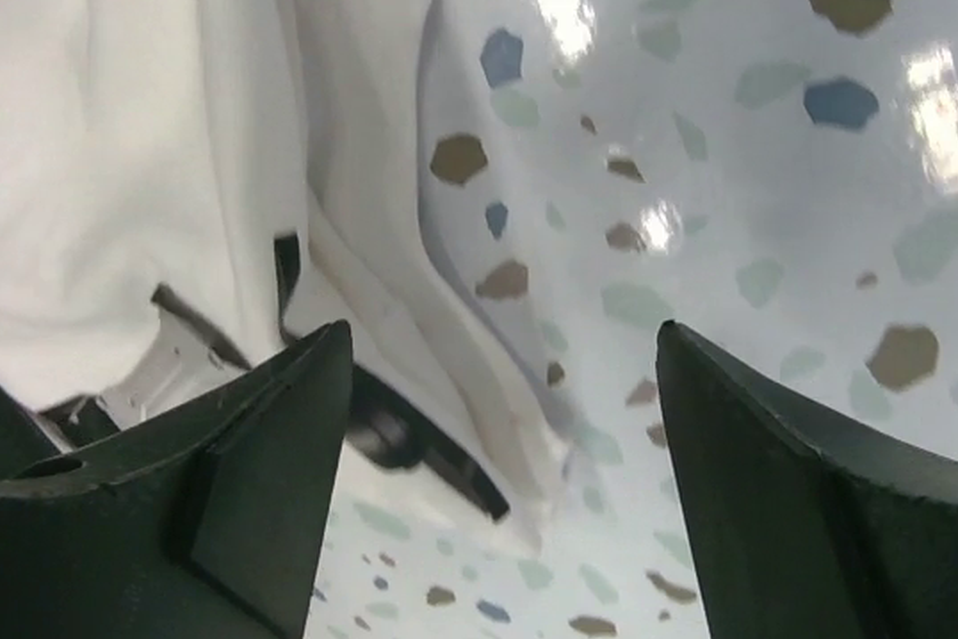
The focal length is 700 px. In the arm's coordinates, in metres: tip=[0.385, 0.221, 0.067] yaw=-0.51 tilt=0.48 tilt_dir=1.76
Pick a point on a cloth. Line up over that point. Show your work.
Cloth: at (171, 36)
Spot straight below the gripper: (569, 221)
Gap right in the image ≈ -0.087 m
Gap up in the image ≈ 0.053 m
Image right, in the arm's axes = (cos(yaw), sin(yaw)) = (cos(-0.51), sin(-0.51)) = (0.873, -0.488)
Image up, in the arm's axes = (-sin(yaw), cos(yaw)) = (0.488, 0.873)
Move = gap right × image right + gap up × image up = -0.087 × (0.873, -0.488) + 0.053 × (0.488, 0.873) = (-0.050, 0.089) m
Goal = tip + move = (0.385, 0.221) + (-0.050, 0.089) = (0.335, 0.310) m
Distance to move = √((-0.050)² + 0.089²) = 0.102 m
Lined up before the move (within 0.02 m)? 0.102 ≥ 0.02, so no
